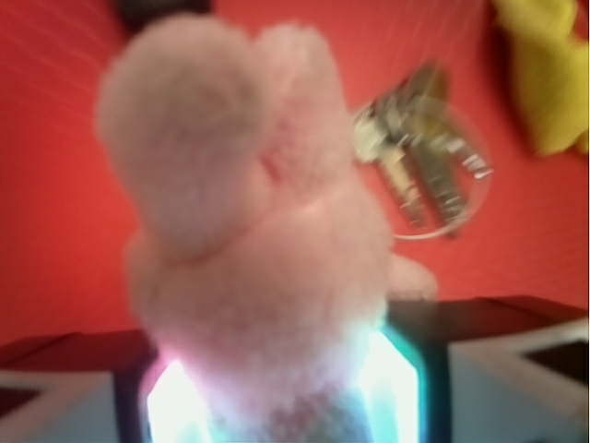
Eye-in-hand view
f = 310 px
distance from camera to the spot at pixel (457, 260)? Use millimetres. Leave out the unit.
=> 124
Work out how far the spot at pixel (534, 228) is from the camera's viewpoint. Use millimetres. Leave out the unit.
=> 130
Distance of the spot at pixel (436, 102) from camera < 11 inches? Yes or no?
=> Yes.
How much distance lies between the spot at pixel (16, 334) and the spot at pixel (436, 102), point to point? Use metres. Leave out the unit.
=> 0.181
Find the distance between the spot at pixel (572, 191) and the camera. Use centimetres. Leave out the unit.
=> 13.3
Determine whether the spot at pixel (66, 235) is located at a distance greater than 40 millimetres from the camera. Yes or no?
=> Yes.
